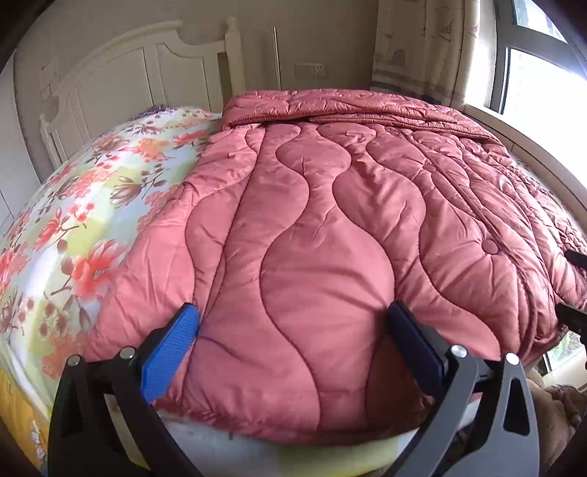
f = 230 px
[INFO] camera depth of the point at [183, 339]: 3 in.
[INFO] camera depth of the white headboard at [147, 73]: 29 in.
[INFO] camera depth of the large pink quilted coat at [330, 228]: 5 in.
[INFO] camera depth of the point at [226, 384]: 3 in.
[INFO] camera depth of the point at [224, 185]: 7 in.
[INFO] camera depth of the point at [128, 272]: 4 in.
